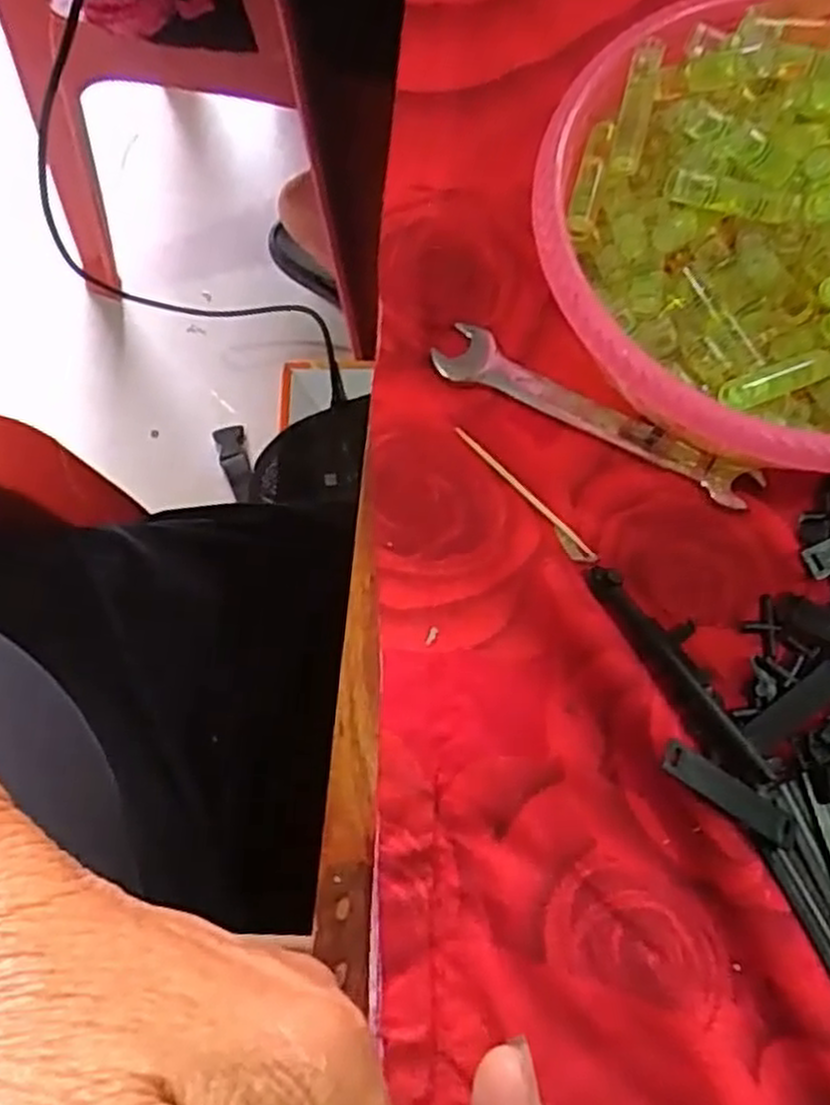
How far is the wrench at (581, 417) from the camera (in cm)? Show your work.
Edges: (464, 348), (762, 485)
Actual span parallel to the image plane: about 11.2 cm
Span in pixels = sqrt((762 - 464)^2 + (485 - 348)^2) = 328 px
Focal length: about 800 px
Depth = focal length * actual span / span in pixels = 800 * 11.2 / 328 = 27.3 cm
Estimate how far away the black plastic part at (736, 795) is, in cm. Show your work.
Edges: (665, 754), (793, 839)
Actual span parallel to the image plane: about 4.5 cm
Span in pixels = sqrt((793 - 665)^2 + (839 - 754)^2) = 154 px
Depth = focal length * actual span / span in pixels = 800 * 4.5 / 154 = 23.4 cm
